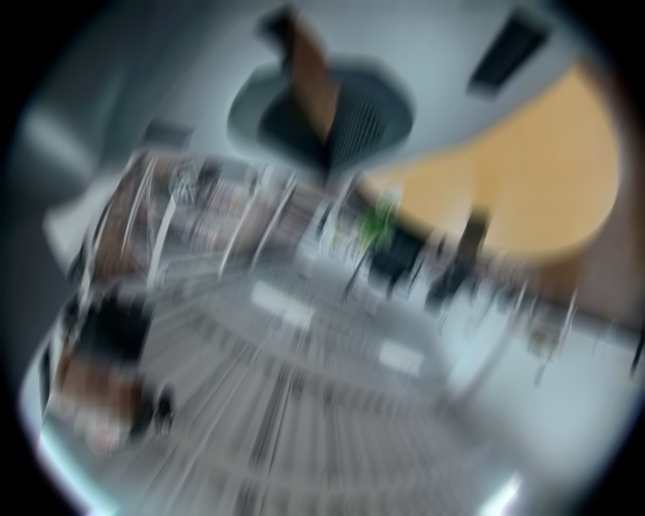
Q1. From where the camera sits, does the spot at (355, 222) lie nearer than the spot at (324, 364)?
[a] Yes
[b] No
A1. [b] No

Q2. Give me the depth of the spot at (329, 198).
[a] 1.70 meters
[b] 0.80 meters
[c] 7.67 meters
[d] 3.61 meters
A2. [d] 3.61 meters

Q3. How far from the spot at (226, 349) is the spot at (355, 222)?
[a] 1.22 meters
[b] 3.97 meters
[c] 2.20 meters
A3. [b] 3.97 meters

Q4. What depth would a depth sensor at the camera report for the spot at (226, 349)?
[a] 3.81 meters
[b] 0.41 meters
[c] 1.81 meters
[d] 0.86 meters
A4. [c] 1.81 meters

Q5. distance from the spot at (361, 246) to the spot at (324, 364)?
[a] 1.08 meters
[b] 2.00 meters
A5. [b] 2.00 meters

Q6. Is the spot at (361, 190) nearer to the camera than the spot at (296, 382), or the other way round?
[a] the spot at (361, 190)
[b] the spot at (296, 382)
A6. [b] the spot at (296, 382)

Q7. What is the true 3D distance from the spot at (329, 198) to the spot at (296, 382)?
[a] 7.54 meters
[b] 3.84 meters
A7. [b] 3.84 meters

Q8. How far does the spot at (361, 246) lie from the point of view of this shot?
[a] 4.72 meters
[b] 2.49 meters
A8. [b] 2.49 meters

